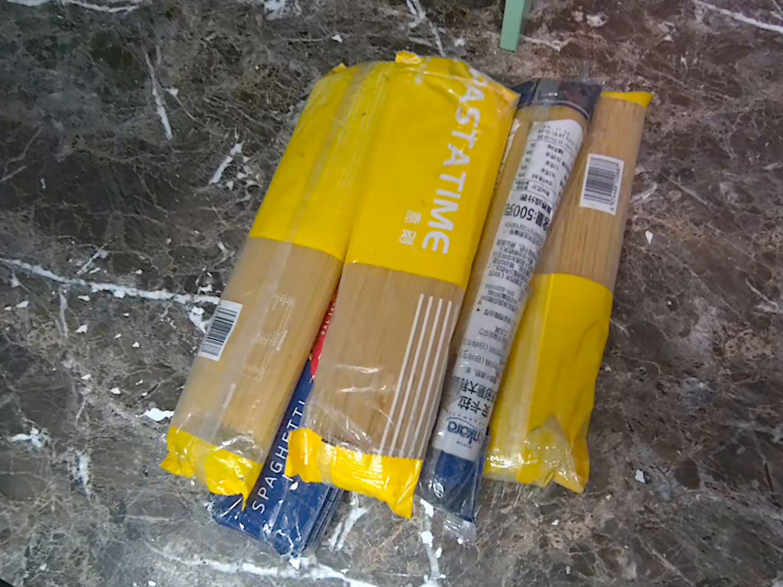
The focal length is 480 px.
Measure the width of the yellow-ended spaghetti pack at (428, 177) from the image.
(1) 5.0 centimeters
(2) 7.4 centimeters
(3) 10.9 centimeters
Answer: (2)
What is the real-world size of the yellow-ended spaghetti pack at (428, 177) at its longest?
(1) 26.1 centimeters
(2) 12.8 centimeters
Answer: (1)
